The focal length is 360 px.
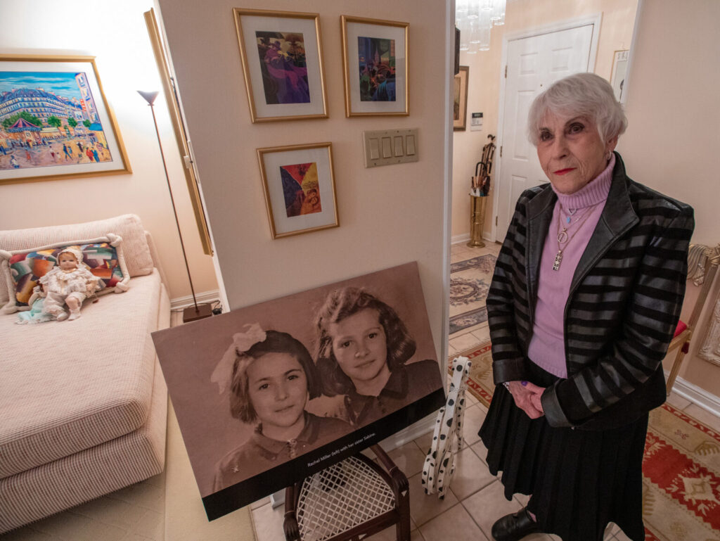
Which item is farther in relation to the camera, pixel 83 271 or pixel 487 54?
pixel 487 54

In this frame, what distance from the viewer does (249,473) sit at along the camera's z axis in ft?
3.53

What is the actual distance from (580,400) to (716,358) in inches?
56.4

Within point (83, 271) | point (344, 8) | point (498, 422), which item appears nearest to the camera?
point (344, 8)

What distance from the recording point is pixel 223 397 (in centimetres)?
103

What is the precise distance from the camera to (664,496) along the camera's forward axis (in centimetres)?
145

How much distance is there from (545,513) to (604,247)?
0.84 metres

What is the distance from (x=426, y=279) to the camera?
145cm

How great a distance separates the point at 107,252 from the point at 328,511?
87.3 inches

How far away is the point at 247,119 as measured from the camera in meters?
0.96

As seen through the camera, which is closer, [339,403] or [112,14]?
[339,403]

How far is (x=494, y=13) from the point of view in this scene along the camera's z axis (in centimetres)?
243

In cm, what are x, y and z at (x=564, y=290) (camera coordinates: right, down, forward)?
(53, 5, 92)

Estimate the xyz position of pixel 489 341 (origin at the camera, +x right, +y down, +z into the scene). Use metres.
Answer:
(0.88, 0.49, 2.43)

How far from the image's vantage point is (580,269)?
862 mm

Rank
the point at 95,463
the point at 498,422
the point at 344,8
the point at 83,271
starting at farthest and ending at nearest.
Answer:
the point at 83,271 > the point at 95,463 > the point at 498,422 > the point at 344,8

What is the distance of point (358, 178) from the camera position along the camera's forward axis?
3.89 ft

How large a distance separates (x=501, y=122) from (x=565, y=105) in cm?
336

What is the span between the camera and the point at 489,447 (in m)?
1.27

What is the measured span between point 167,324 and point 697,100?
3215mm

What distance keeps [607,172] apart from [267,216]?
892mm

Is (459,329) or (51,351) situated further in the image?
(459,329)

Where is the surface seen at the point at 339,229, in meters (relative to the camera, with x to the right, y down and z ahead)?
(-0.07, -0.14, 1.20)
